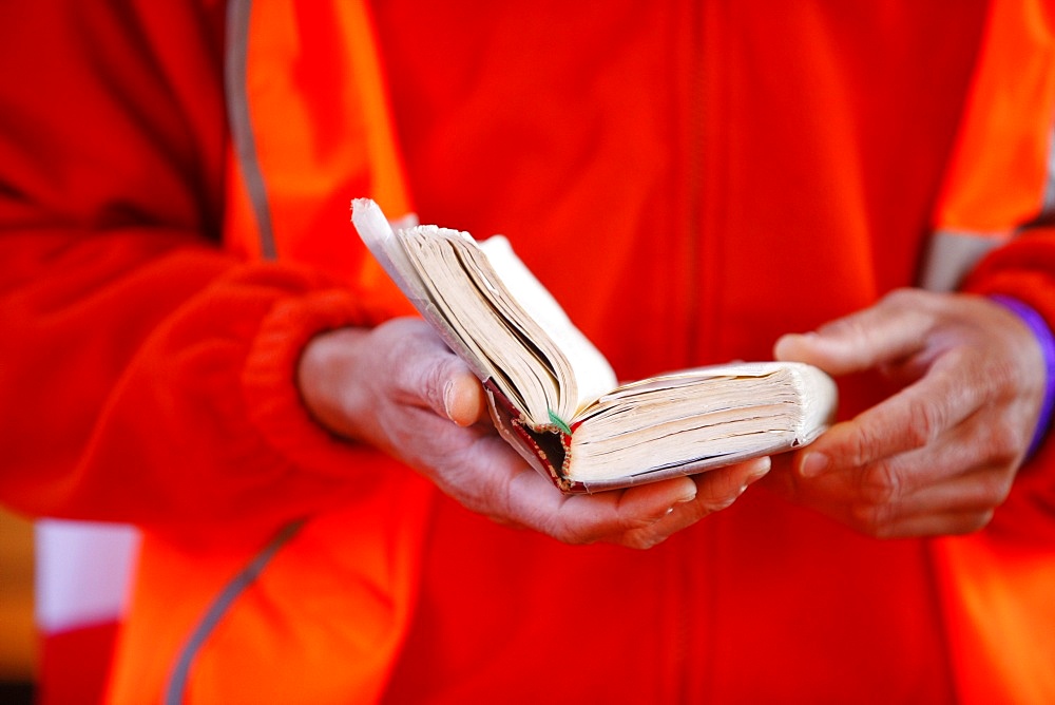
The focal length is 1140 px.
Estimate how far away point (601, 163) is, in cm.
55.3
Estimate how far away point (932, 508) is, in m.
0.502
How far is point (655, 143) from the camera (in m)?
0.549
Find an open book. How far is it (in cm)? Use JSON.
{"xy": [580, 380], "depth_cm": 39.3}
